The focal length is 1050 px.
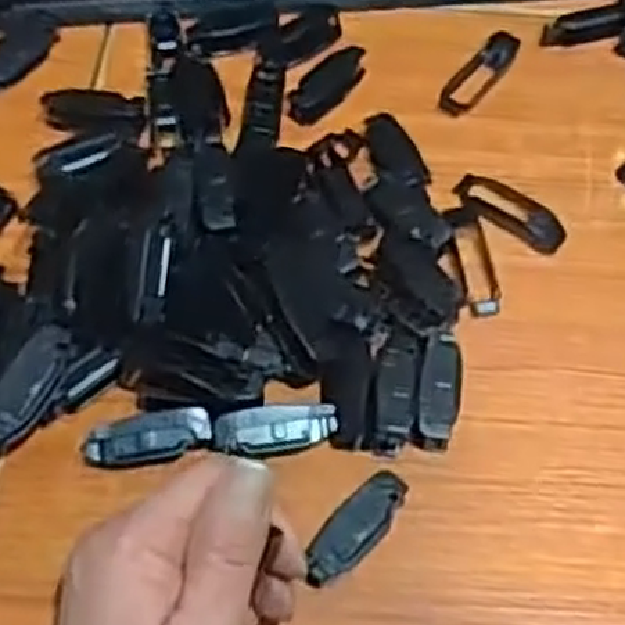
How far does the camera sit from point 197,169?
1.521 ft

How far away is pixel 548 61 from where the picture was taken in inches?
20.89

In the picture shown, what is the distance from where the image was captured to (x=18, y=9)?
53.2 centimetres

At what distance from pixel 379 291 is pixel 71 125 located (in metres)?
0.17

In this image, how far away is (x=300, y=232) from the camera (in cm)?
46.4

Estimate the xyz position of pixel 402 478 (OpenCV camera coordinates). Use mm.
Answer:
(37, 67, 430)

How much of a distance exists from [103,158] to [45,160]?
0.088 ft

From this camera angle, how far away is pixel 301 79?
523mm

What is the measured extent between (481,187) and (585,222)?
0.05 metres

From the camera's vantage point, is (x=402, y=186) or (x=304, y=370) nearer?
(x=304, y=370)

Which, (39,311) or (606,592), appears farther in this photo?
(39,311)

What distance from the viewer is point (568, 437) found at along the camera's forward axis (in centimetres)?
43.7

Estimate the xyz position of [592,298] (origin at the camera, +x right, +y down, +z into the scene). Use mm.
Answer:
(127, -6, 469)

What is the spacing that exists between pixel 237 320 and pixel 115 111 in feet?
0.46

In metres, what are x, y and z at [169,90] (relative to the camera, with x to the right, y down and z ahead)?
(-0.070, -0.109, 0.513)

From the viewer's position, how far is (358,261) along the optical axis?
466mm

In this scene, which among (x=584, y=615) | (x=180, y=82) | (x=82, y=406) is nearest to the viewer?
(x=584, y=615)

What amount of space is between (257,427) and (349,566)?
0.07 m

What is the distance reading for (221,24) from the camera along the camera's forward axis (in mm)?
536

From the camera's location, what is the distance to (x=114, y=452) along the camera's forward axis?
42.3 centimetres

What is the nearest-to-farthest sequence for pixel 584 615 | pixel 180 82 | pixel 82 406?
pixel 584 615
pixel 82 406
pixel 180 82

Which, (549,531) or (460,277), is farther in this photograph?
(460,277)

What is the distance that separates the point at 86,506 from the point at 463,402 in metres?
0.16
